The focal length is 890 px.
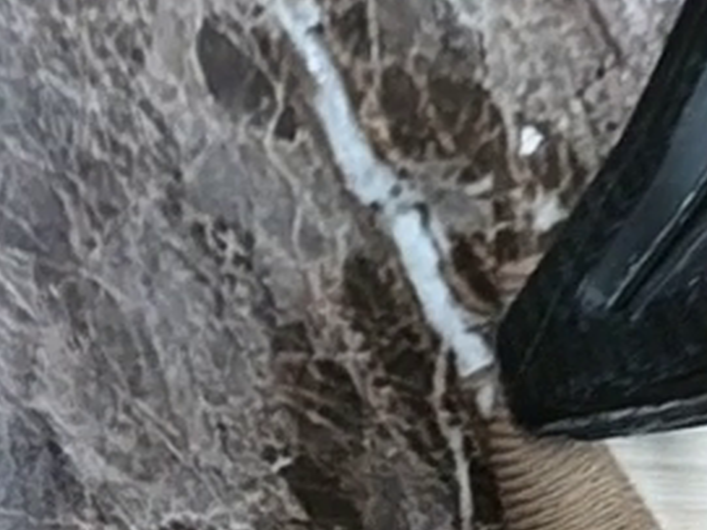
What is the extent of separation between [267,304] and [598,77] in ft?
0.211

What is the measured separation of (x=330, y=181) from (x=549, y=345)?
0.037 m

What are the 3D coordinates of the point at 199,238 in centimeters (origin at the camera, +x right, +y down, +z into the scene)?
(-2.0, -0.3, 11.4)

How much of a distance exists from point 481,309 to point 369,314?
1.6cm

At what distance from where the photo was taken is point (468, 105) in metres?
0.129

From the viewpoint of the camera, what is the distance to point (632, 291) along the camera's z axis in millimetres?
105

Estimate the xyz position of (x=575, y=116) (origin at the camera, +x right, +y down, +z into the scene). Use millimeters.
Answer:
(34, -23, 134)

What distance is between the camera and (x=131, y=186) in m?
0.113

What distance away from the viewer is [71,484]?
10.5 centimetres

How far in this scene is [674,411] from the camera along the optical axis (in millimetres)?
94

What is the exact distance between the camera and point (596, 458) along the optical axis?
0.381ft

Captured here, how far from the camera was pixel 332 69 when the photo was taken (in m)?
0.123

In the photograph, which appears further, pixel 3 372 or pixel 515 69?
pixel 515 69

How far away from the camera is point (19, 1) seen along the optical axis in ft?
0.365

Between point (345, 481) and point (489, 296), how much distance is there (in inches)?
1.29

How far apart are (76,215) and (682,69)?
76 millimetres

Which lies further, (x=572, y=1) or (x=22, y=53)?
(x=572, y=1)

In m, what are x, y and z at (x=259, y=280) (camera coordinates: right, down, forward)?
(-0.012, 0.002, 0.116)

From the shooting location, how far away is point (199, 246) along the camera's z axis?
11.4 centimetres

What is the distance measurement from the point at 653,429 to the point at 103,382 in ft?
0.219
